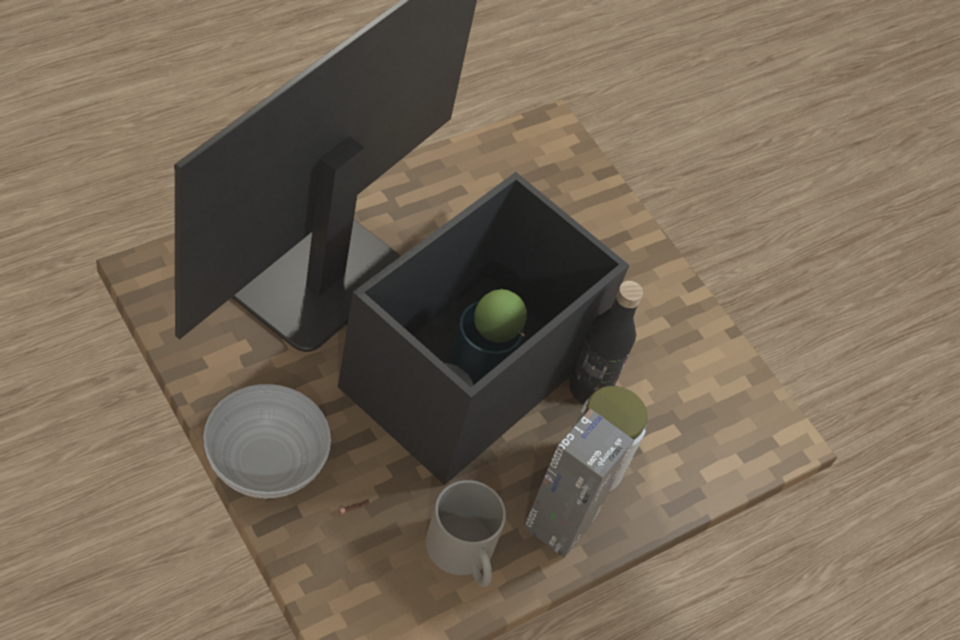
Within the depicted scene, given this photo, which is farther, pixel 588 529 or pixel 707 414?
pixel 707 414

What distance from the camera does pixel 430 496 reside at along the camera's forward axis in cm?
193.1

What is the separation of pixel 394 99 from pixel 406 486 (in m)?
0.499

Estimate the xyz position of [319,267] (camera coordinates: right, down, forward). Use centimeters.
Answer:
(-21.6, -7.1, 201.8)

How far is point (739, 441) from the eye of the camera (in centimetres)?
205.7

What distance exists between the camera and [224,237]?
1775mm

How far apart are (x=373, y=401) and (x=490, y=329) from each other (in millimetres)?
179

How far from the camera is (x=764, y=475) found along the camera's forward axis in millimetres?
2033

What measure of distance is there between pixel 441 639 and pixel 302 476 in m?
0.272

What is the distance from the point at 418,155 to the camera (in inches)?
88.75

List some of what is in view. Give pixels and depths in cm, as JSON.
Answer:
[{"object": "box", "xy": [577, 482], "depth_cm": 177.8}, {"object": "bowl", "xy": [267, 440], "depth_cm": 193.3}]

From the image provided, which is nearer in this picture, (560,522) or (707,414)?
(560,522)

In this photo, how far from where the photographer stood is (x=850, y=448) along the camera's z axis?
3.009 metres

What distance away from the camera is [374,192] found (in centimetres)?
220.0

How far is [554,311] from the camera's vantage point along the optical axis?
207.7 centimetres

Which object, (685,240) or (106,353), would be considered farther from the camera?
(685,240)

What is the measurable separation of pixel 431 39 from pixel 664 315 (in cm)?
54.3

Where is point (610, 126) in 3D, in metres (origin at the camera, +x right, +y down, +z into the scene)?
(0.297, -0.440, 3.403)
